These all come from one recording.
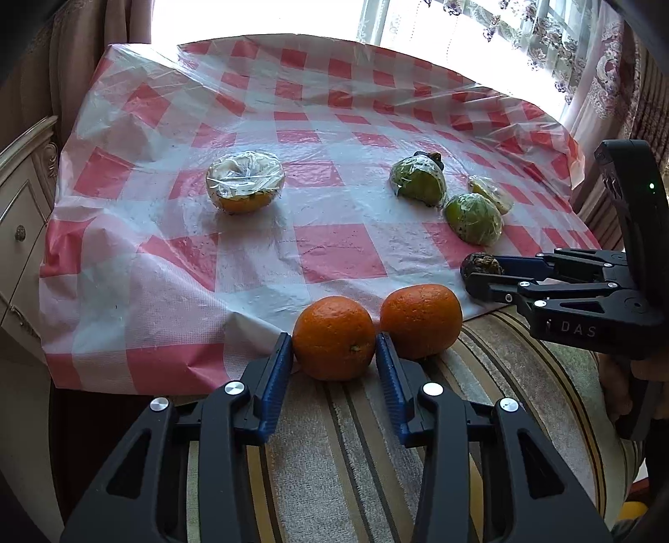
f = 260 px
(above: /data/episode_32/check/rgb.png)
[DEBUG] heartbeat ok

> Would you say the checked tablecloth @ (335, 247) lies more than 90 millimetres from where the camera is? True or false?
True.
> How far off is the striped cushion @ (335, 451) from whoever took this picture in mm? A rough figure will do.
93
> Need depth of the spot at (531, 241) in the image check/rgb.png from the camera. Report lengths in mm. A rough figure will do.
250
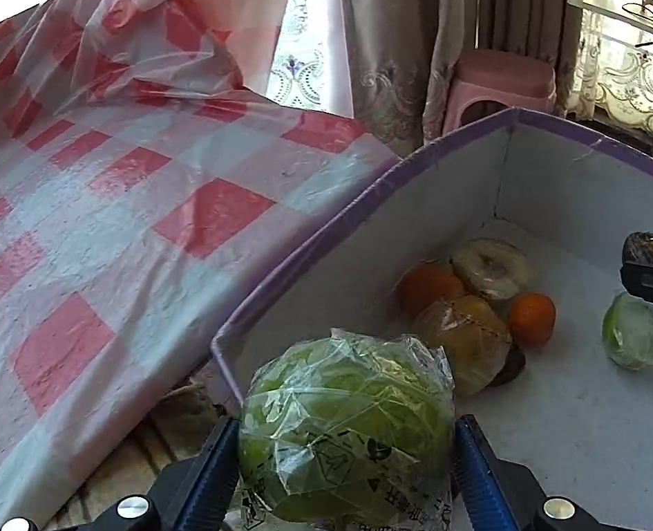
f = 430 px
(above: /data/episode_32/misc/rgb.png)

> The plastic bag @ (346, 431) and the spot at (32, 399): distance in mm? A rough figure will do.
171
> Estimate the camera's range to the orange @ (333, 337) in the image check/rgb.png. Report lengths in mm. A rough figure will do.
109
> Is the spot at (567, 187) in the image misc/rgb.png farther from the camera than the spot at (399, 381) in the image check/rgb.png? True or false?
True.
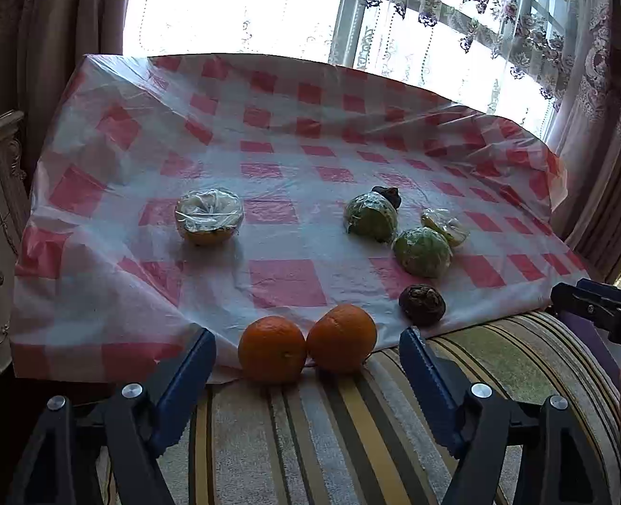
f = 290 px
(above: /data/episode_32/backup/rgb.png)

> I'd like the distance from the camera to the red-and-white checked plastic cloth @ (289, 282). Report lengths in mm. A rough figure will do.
240
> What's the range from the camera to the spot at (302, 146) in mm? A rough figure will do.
530
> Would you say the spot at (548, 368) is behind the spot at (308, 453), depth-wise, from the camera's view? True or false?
True.
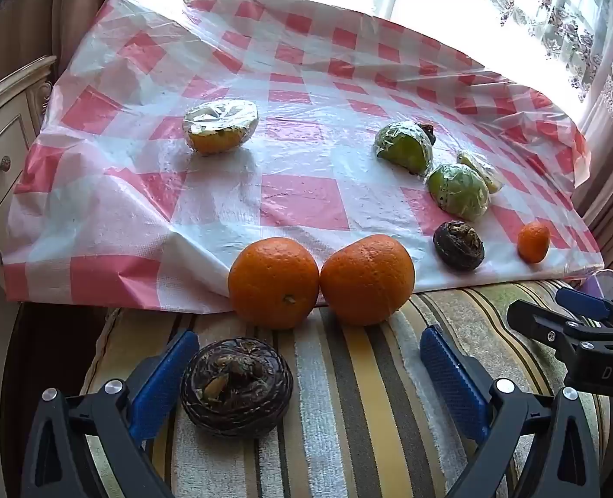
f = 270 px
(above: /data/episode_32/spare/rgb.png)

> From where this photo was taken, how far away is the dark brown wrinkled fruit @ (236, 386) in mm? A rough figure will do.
74
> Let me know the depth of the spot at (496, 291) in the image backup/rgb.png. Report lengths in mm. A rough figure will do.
276
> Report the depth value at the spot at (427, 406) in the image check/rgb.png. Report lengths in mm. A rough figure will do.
68
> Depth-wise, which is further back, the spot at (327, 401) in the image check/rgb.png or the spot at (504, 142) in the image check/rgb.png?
spot at (504, 142) in the image check/rgb.png
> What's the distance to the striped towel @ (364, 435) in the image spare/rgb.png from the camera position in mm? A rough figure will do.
74
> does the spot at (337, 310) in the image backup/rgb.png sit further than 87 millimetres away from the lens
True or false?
True.
